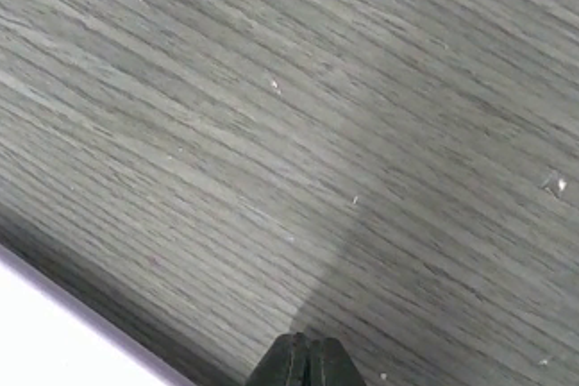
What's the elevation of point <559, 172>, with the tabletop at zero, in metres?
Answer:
0.000 metres
